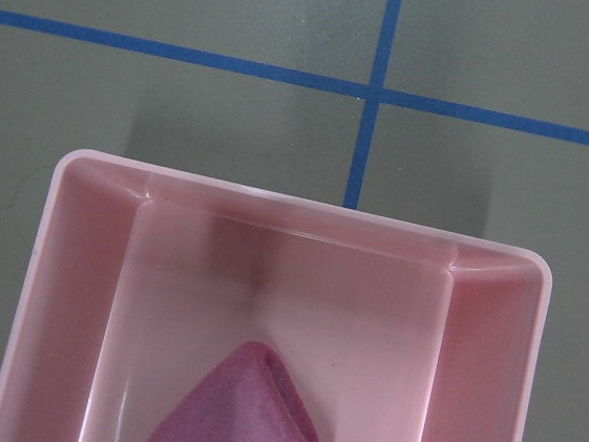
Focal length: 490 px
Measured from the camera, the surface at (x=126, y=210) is 32 centimetres away.
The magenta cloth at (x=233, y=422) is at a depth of 29 centimetres.
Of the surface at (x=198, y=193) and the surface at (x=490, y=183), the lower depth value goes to the surface at (x=198, y=193).
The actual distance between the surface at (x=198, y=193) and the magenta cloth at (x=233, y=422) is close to 14 centimetres.
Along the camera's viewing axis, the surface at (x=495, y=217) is 34 centimetres out.
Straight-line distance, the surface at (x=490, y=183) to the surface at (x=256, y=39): 19 centimetres.
